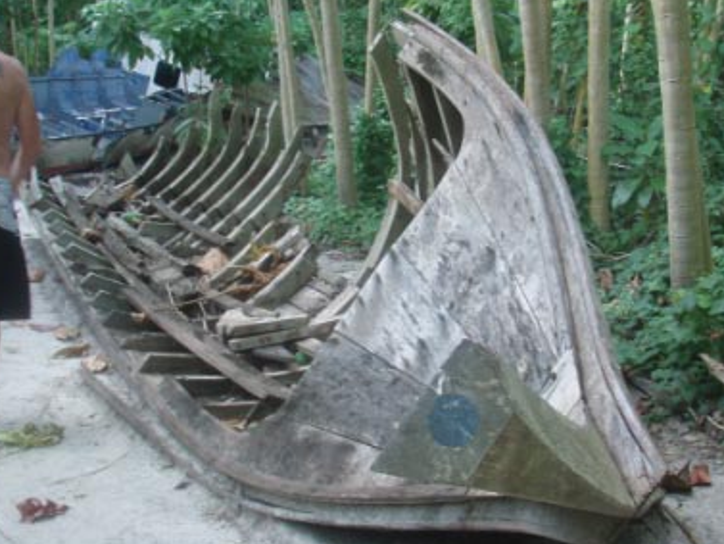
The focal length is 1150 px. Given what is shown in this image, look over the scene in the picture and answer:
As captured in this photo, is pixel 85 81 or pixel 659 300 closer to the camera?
pixel 659 300

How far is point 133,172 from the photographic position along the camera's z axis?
11.4 metres

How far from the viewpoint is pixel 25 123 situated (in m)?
4.36

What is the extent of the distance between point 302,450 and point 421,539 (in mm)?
471

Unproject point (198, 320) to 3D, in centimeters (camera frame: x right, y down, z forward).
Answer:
(-92, 27, 647)

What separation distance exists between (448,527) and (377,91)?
9.45m

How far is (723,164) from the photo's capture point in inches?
273

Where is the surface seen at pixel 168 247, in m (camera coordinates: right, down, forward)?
(-1.42, -0.18, 8.46)

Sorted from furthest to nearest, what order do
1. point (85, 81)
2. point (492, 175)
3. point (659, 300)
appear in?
point (85, 81) > point (659, 300) > point (492, 175)

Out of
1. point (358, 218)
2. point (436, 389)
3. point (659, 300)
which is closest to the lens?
point (436, 389)

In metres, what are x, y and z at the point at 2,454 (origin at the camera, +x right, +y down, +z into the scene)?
(-1.31, 0.67, 4.21)

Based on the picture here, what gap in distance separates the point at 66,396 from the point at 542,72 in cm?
333

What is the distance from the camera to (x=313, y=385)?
12.0 ft

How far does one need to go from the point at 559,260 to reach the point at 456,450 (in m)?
1.45

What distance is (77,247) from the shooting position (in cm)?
765

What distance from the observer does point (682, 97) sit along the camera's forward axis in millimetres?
4638

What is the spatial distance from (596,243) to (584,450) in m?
4.19

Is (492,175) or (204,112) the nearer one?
(492,175)

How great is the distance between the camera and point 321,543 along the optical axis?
3.35 meters

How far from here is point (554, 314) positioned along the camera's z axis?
11.3ft

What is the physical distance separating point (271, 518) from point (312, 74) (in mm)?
13553

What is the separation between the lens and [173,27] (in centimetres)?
1116

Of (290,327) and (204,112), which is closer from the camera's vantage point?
(290,327)
